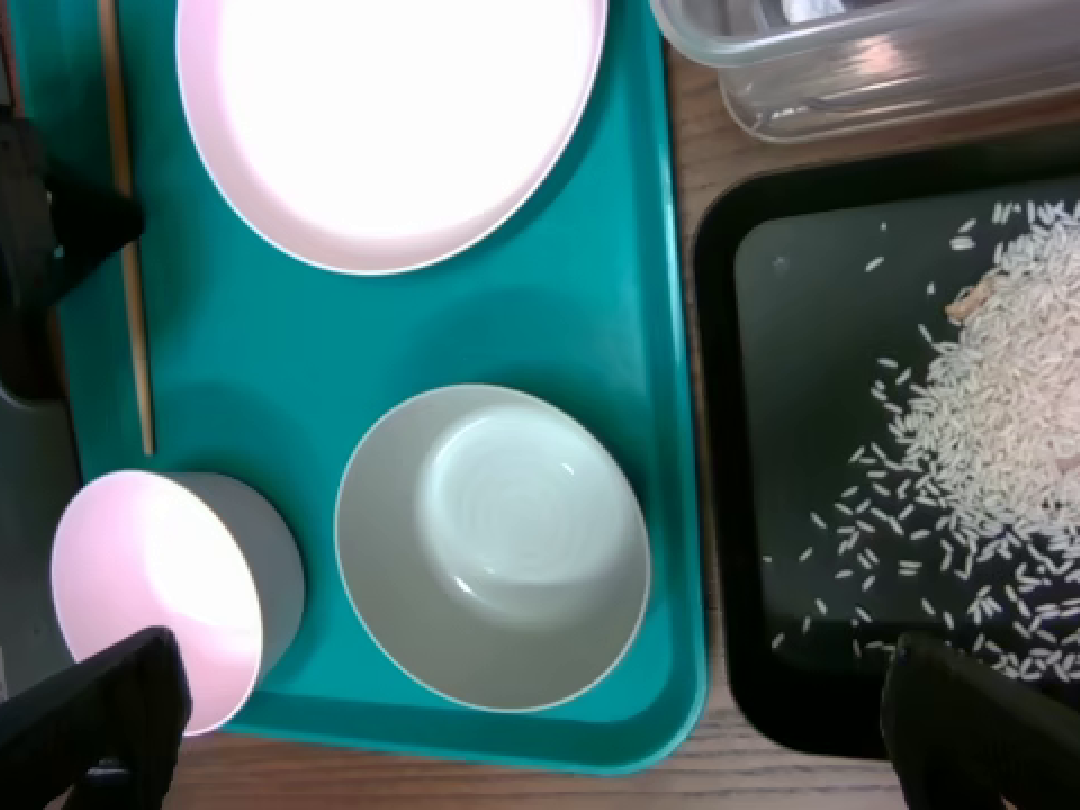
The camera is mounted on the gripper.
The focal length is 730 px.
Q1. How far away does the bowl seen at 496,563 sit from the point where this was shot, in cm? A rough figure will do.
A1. I'd say 31cm.

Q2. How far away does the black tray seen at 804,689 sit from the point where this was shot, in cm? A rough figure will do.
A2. I'd say 27cm.

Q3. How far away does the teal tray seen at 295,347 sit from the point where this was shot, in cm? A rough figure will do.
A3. I'd say 33cm.

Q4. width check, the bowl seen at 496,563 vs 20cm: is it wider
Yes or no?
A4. no

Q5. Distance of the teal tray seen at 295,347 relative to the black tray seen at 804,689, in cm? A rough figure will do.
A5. Roughly 25cm.

